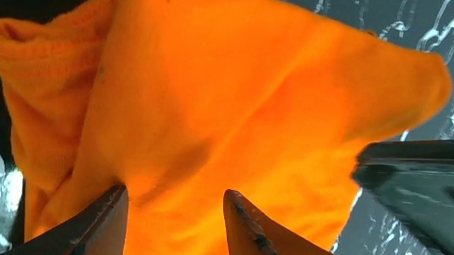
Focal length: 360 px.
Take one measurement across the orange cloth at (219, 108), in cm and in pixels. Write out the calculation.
True size ≈ 17.6 cm
Opposite edges: (26, 231), (348, 27)
Size in pixels = √((348 - 26)² + (231 - 27)²) = 381 px
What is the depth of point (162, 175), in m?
0.147
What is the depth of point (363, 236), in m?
0.366
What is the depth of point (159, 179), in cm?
14.8
